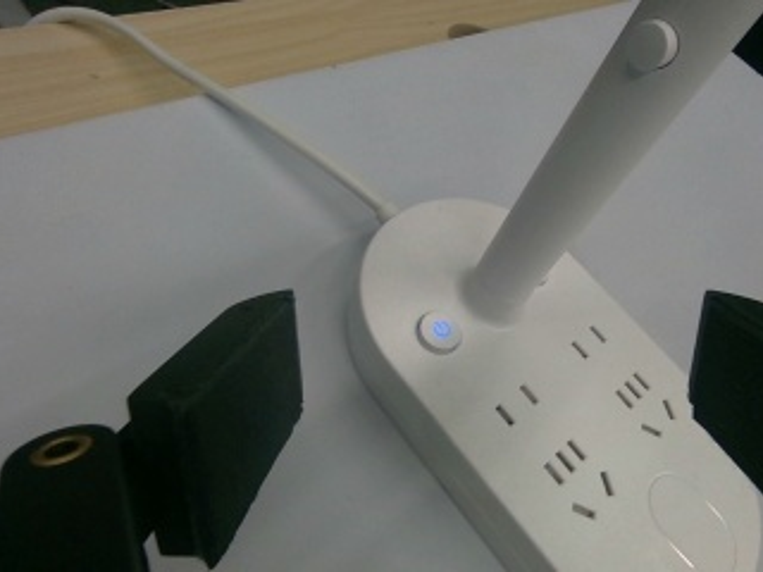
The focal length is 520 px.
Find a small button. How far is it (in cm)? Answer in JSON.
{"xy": [439, 332], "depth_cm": 18.2}
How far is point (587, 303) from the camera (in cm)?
21.3
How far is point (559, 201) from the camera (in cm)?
14.5
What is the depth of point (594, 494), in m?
0.169
